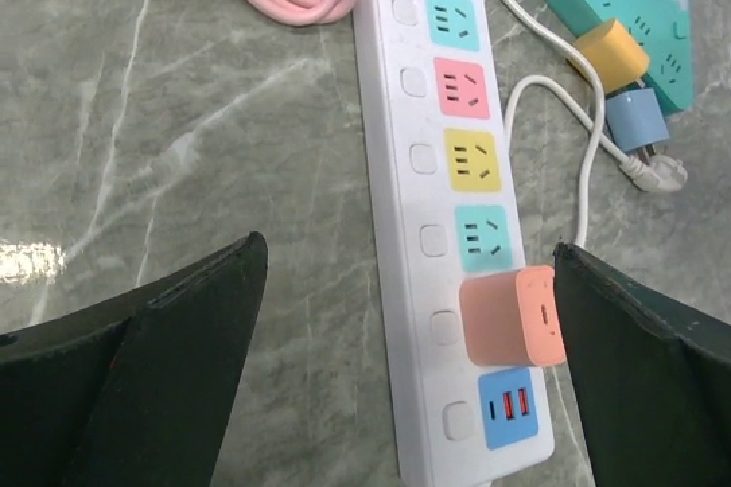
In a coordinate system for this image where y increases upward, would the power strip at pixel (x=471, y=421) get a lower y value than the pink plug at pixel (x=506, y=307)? Yes
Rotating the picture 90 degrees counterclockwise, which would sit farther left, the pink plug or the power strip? The pink plug
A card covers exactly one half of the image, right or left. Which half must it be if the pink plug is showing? Left
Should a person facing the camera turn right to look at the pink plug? No
